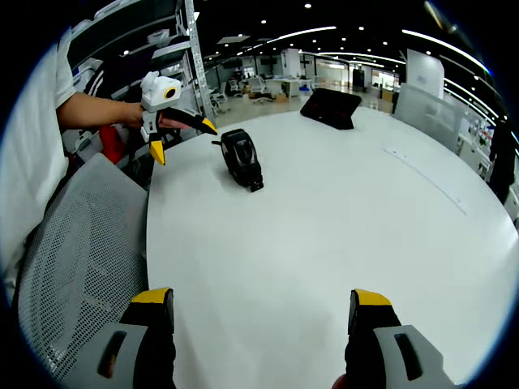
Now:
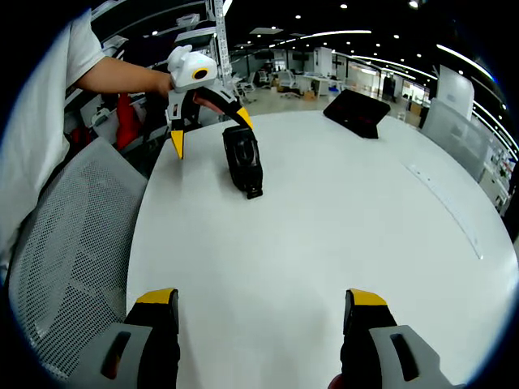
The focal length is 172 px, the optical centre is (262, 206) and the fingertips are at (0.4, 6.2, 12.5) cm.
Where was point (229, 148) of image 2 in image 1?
[229, 150]
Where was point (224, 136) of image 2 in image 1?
[222, 141]
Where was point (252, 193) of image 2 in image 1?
[255, 186]
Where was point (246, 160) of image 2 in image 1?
[247, 158]
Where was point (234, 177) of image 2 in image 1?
[236, 175]
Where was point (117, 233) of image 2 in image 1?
[125, 247]
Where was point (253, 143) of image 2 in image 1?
[250, 143]
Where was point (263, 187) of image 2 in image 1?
[263, 180]
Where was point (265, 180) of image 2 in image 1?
[264, 174]
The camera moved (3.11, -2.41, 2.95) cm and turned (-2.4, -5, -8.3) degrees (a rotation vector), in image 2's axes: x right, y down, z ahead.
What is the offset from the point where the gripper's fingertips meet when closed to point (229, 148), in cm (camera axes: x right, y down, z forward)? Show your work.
Match in image 1: (229, 150)
Lens distortion: small
With the camera's turn undone = (229, 150) rotated by (2.4, 5, 8.3) degrees = (253, 139)
Disparity in x = 253 − 229 = 24 px
Pixels from centre = 253 − 262 = -9 px
Depth = (focal length × move right − pixels from centre × move ahead) ÷ disparity = (172 × 3.11 − (-9) × 2.95) ÷ 24 = (534.92 − (-26.55)) ÷ 24 = 561.47 ÷ 24 = 23.4 cm
Right of the camera ≈ -4.7 cm
Down from the camera ≈ -8.3 cm
From the fingertips = (right, down, depth) − fingertips = (-4.7, -8.3, 23.4) − (0.4, 6.2, 12.5) = (-5.1, -14.5, 10.9) cm
If I closed now, would that point be between the fingertips? no
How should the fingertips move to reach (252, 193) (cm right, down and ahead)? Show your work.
Match in image 1: (255, 186)
Lens distortion: small
With the camera's turn undone = (255, 186) rotated by (2.4, 5, 8.3) degrees = (273, 179)
Disparity in x = 273 − 252 = 21 px
Pixels from centre = 273 − 262 = 11 px
Depth = (focal length × move right − pixels from centre × move ahead) ÷ disparity = (172 × 3.11 − 11 × 2.95) ÷ 21 = (534.92 − 32.45) ÷ 21 = 502.47 ÷ 21 = 23.9 cm
Right of the camera = (x − centre x) × depth ÷ focal length = (252 − 262) × 23.9 ÷ 172 = -1.4 cm
Down from the camera = (y − centre y) × depth ÷ focal length = (193 − 206) × 23.9 ÷ 172 = -1.8 cm
From the fingertips = (right, down, depth) − fingertips = (-1.4, -1.8, 23.9) − (0.4, 6.2, 12.5) = (-1.8, -8.0, 11.4) cm
If I closed now, would that point be between the fingertips? no
